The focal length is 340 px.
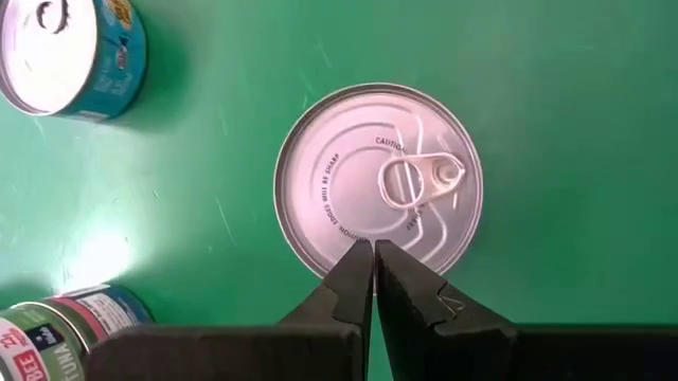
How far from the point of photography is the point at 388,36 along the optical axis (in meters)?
0.164

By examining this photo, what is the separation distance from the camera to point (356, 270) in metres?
0.080

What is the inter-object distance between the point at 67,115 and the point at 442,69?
0.206m

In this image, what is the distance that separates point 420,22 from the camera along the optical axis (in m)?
0.159

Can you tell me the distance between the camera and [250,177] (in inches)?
7.50

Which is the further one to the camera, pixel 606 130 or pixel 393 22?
pixel 393 22

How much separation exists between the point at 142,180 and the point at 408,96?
0.571 feet

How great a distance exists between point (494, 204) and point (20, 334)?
0.229 meters

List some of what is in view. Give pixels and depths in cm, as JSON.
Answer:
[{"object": "silver-lidded can", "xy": [378, 180], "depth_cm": 13.4}]

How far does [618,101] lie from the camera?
138 mm

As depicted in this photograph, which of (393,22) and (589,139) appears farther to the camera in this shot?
(393,22)

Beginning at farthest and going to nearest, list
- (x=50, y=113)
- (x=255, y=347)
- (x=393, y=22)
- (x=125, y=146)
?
(x=125, y=146)
(x=50, y=113)
(x=393, y=22)
(x=255, y=347)

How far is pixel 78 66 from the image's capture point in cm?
18.0

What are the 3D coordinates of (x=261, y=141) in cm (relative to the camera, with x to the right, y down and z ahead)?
(-4.4, -2.9, 18.7)

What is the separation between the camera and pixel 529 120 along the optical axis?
0.148 m

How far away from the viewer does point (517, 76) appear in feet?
0.487

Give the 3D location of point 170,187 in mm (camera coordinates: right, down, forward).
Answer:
(-104, -4, 207)

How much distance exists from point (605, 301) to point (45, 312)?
0.269 metres
